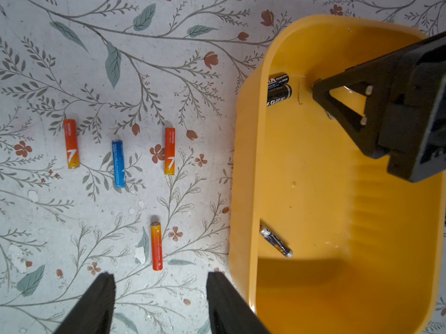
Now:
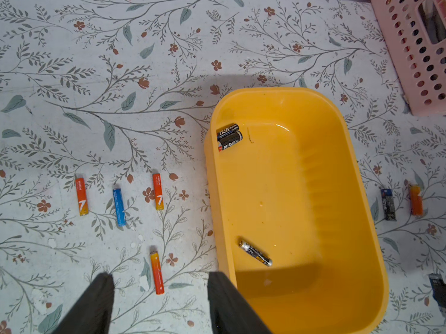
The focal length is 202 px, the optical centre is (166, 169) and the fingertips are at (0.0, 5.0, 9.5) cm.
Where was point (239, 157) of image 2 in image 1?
[280, 121]
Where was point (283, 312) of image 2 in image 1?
[294, 310]
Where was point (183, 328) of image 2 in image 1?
[178, 306]
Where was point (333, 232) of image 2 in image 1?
[375, 231]
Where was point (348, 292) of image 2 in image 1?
[375, 299]
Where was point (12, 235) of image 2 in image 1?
out of view
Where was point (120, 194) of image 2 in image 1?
[121, 149]
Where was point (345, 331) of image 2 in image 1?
out of view
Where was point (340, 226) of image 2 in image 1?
[388, 226]
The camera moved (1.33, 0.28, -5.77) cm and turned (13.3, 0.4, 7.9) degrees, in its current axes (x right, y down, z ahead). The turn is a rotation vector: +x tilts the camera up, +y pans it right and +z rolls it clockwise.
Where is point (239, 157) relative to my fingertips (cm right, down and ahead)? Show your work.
Same point in image 1: (280, 121)
Lens distortion: small
Corrected for the turn = (280, 121) rotated by (-13.3, -0.4, -7.9) degrees = (270, 154)
Parallax in x = 270 - 239 = 31 px
Pixels from centre = 270 - 166 = 104 px
Depth = (focal length * move right - pixels from centre * move ahead) / parallax = (202 * 1.33 - 104 * (-5.77)) / 31 = (268.66 - (-600.08)) / 31 = 868.74 / 31 = 28.0 cm
Right of the camera ~ 10.1 cm
Down from the camera ~ -1.5 cm
From the fingertips = (right, down, depth) - fingertips = (10.1, -1.5, 28.0) - (0.0, 5.0, 9.5) = (10.1, -6.5, 18.5) cm
If I closed now, would that point be between the fingertips? no
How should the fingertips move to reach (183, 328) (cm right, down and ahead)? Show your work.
Same point in image 1: (178, 306)
Lens distortion: small
Corrected for the turn = (178, 306) rotated by (-13.3, -0.4, -7.9) degrees = (206, 385)
Parallax in y = 385 - 328 = 57 px
Pixels from centre = 385 - 169 = 216 px
Depth = (focal length * move down - pixels from centre * move ahead) / parallax = (202 * 0.28 - 216 * (-5.77)) / 57 = (56.56 - (-1246.32)) / 57 = 1302.88 / 57 = 22.9 cm
Right of the camera ~ 2.0 cm
Down from the camera ~ 17.0 cm
From the fingertips = (right, down, depth) - fingertips = (2.0, 17.0, 22.9) - (0.0, 5.0, 9.5) = (2.0, 12.0, 13.4) cm
If I closed now, would that point be between the fingertips? no
